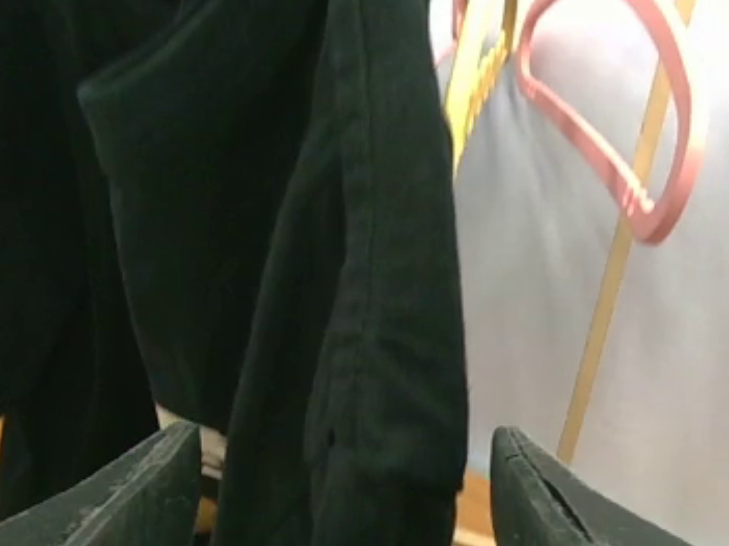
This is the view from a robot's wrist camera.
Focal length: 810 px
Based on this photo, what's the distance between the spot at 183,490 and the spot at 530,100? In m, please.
0.601m
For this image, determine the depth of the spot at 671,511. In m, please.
0.753m
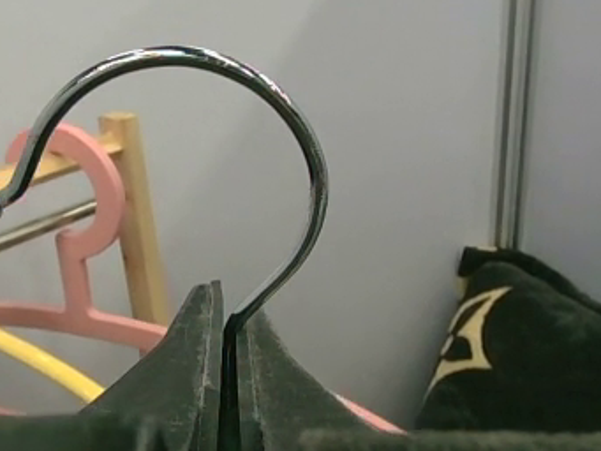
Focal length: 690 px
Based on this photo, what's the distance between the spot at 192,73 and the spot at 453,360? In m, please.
0.413m
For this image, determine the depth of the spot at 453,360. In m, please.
0.759m
